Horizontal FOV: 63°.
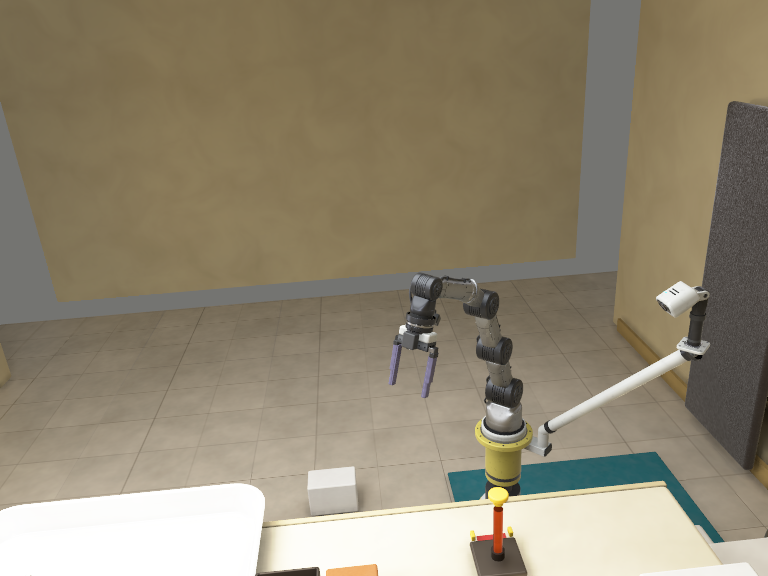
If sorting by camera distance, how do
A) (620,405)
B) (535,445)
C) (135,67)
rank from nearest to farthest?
(535,445), (620,405), (135,67)

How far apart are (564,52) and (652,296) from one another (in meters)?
2.255

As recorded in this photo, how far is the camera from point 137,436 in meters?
3.557

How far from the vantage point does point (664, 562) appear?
1421 mm

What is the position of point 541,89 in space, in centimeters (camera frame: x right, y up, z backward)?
(127.9, 161.3, -512.0)

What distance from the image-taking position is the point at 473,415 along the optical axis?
354.5cm

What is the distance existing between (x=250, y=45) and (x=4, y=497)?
11.370 ft

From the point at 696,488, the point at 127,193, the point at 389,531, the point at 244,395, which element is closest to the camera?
the point at 389,531

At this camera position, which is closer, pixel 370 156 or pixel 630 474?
pixel 630 474

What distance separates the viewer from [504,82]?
16.656ft

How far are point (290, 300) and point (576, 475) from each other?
289.1cm

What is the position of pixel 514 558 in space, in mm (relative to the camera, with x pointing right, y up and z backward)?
(296, -613, -1429)

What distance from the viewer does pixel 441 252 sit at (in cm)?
559.1

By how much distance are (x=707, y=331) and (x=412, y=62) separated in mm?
3046

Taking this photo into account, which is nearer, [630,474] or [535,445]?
[535,445]

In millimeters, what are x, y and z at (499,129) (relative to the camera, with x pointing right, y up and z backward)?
(956, 1312, -5217)

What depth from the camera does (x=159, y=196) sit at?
5210 mm

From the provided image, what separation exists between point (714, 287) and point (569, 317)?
1.622 m

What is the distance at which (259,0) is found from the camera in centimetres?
471.3

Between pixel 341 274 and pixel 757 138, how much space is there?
3586 mm

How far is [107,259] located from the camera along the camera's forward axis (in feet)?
17.649

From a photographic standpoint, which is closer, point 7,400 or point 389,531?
point 389,531

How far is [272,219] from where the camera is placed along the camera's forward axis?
535.8cm
